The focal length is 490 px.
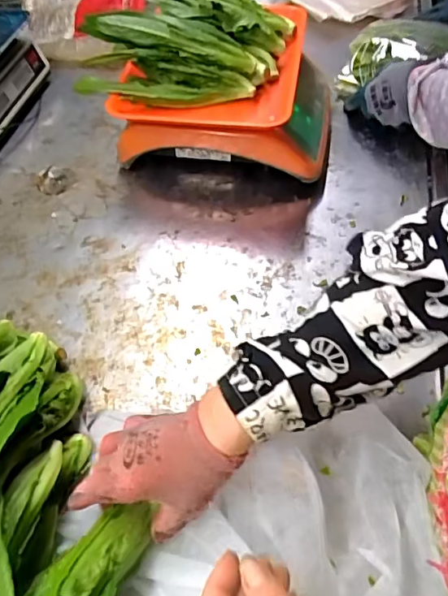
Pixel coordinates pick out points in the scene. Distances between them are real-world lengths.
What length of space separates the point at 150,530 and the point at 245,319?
0.240m

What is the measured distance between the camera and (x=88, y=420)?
0.499 m

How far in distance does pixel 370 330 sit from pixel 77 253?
0.409 meters

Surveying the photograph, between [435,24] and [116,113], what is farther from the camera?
[435,24]

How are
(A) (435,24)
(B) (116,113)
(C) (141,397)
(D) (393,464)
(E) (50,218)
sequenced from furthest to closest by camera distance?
1. (A) (435,24)
2. (E) (50,218)
3. (B) (116,113)
4. (C) (141,397)
5. (D) (393,464)

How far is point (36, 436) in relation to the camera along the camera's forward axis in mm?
434

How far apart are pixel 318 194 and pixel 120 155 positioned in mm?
280

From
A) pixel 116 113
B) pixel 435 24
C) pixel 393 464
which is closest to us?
pixel 393 464

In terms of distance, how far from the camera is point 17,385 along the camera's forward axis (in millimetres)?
442

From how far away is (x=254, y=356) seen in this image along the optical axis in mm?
387

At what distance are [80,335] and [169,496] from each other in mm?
237

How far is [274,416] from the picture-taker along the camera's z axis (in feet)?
1.217

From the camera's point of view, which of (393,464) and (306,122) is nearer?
(393,464)

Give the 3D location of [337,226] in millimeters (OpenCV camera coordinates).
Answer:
(147, -94, 633)

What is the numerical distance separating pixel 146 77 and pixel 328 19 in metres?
0.432

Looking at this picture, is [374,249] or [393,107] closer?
[374,249]

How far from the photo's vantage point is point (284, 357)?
37.3 cm

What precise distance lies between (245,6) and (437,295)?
0.489m

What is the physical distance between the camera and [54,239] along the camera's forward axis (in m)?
0.639

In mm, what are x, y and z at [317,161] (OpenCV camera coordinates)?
(126, -184, 653)

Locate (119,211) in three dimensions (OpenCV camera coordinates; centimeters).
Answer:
(-14.2, -11.9, 66.1)

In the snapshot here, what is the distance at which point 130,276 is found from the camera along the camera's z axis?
0.602 metres

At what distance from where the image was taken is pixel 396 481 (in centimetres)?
39.3
